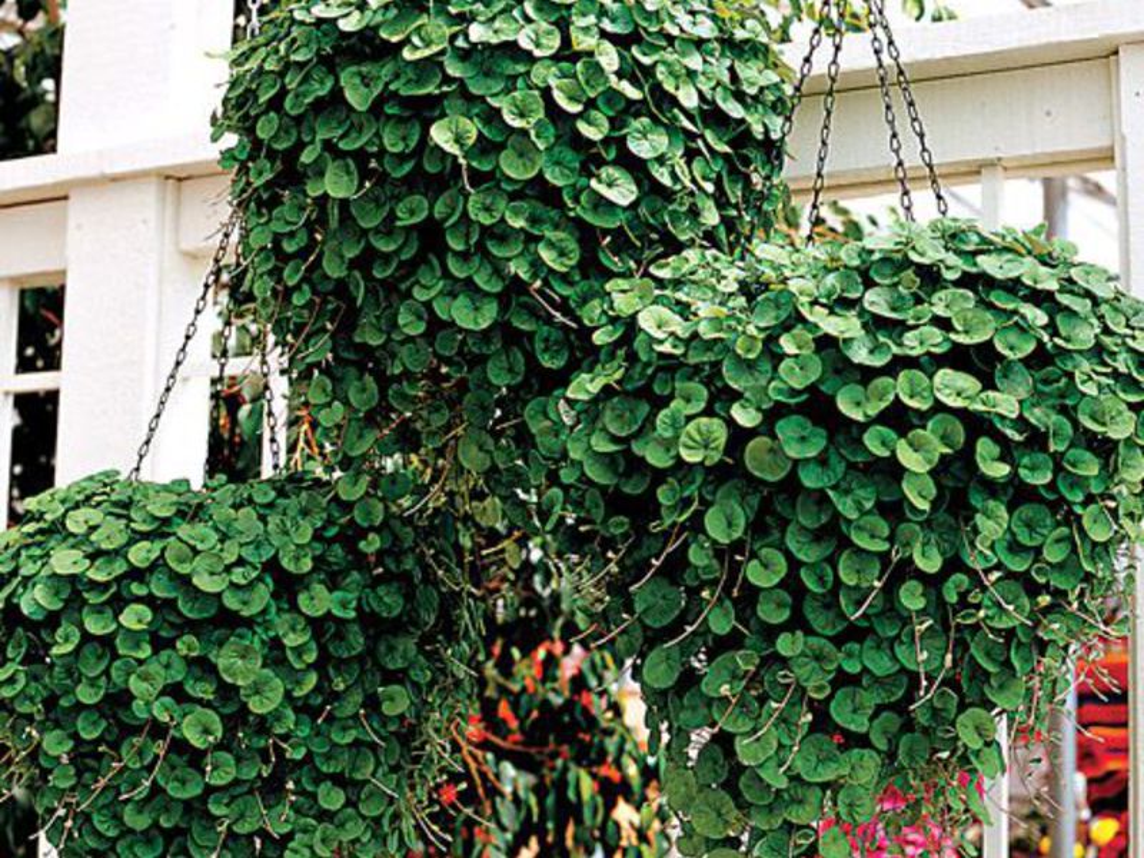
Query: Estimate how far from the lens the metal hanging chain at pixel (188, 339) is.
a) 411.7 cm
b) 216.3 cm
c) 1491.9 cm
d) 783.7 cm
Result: b
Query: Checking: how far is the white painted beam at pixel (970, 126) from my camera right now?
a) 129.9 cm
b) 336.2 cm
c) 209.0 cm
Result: c
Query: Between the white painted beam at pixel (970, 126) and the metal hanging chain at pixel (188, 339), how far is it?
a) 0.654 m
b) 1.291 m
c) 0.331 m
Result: a
